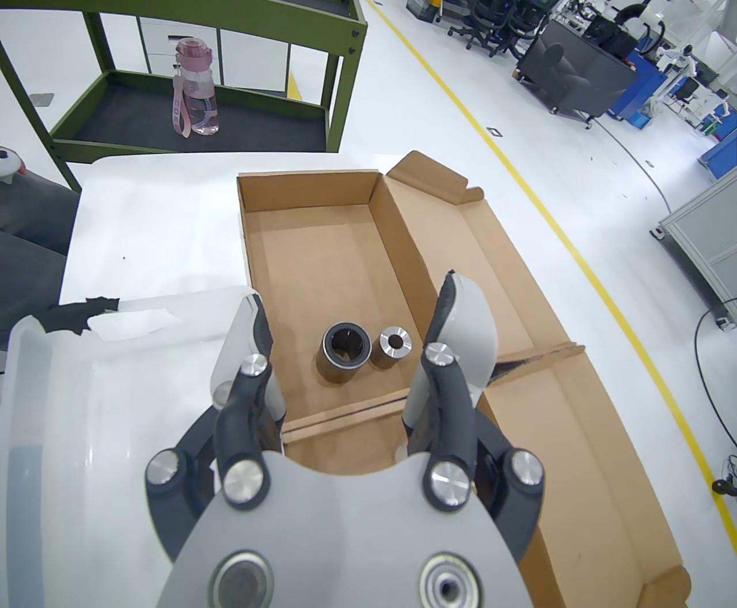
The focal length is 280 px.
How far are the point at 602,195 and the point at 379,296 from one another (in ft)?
9.114

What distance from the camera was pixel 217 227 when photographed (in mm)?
398

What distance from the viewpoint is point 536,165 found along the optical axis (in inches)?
80.54

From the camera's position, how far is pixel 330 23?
1.429 ft

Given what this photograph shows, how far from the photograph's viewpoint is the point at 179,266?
14.10 inches

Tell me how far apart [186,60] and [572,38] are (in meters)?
3.460

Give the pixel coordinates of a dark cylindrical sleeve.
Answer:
[345, 352]

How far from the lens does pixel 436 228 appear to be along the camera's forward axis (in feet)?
1.422

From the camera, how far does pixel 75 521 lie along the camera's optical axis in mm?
219

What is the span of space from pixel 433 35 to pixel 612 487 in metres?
4.201

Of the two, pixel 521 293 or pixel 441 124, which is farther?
pixel 441 124

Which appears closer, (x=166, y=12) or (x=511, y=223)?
(x=166, y=12)

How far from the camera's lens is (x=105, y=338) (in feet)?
0.851

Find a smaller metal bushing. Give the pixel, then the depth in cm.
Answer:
[394,345], 32.6 cm

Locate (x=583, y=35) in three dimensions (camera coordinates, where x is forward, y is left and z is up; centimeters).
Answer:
(228.6, -210.3, 241.8)

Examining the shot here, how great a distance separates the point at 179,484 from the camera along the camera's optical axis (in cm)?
6.6

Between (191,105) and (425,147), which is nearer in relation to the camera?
(191,105)

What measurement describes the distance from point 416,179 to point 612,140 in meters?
4.118

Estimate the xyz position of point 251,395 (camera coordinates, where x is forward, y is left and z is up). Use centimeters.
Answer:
(8.0, 3.2, -3.0)
